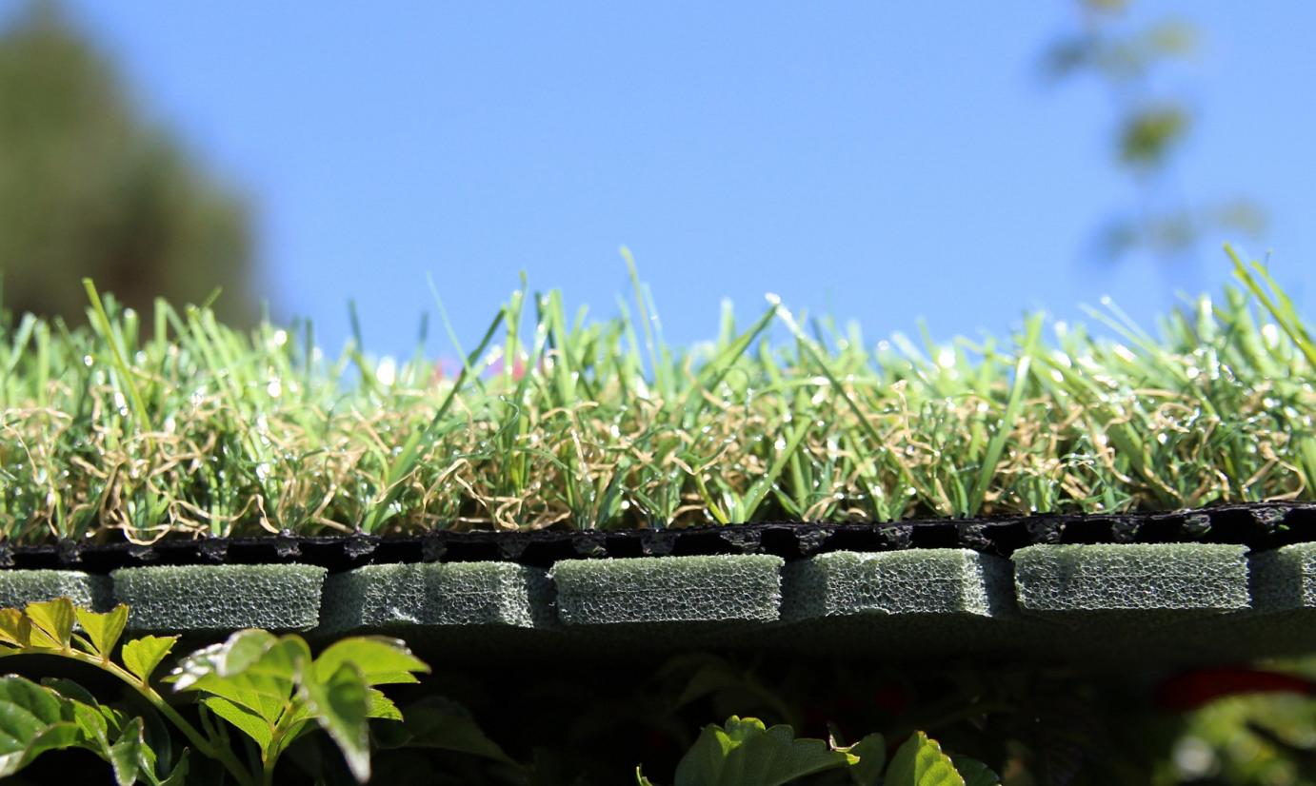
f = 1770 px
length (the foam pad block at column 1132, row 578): 4.1 cm.
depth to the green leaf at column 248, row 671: 27.1 cm.
